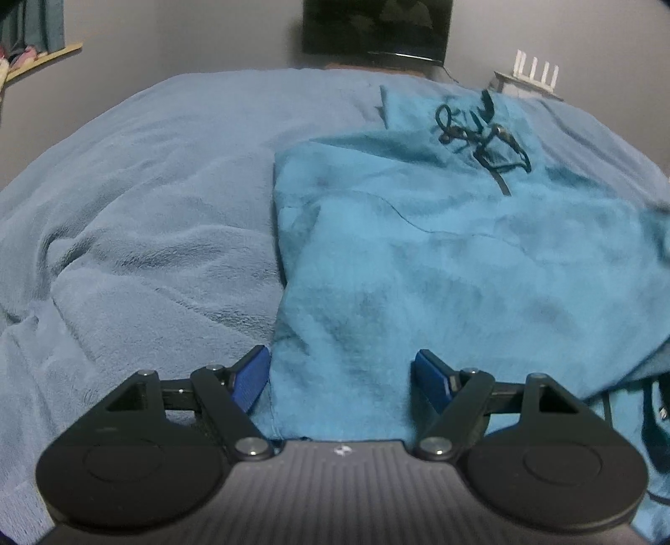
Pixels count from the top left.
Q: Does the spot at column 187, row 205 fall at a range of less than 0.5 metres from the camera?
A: Yep.
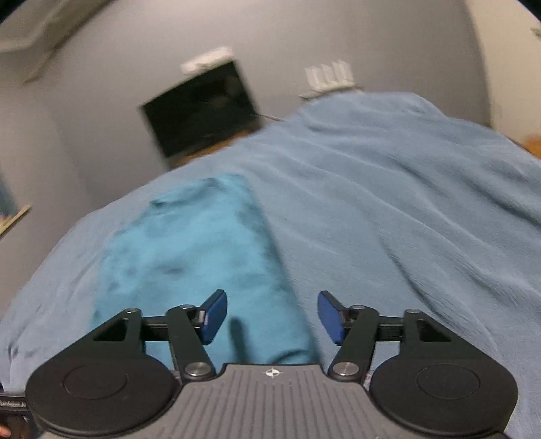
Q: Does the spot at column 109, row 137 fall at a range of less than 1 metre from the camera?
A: Nope.
